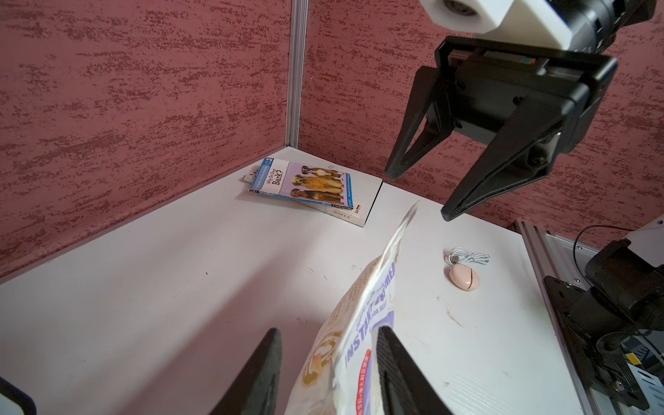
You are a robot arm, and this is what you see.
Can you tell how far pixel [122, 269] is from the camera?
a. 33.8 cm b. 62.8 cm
a

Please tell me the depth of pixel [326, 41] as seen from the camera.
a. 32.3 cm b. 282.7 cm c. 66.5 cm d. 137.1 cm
c

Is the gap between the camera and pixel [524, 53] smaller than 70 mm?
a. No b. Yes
a

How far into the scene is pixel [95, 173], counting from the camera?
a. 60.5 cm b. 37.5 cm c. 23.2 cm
b

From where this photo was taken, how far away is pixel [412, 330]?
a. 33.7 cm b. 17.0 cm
a

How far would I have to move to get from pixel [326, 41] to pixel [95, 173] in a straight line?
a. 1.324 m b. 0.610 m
b

